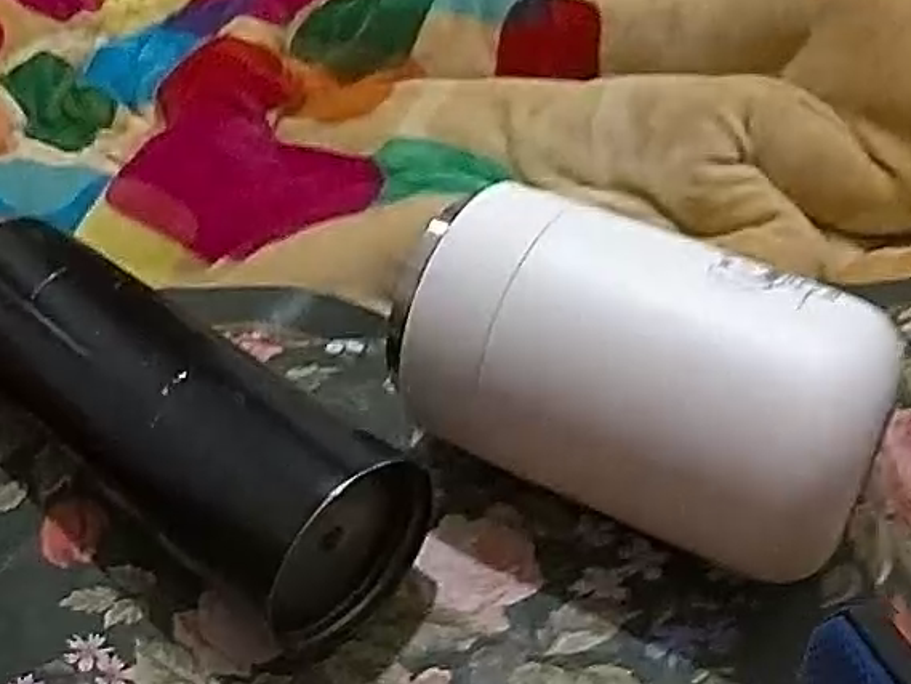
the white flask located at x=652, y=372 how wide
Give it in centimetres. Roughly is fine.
Best guess: 8 centimetres.
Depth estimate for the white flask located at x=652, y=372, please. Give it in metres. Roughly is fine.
Looks like 0.25 metres.
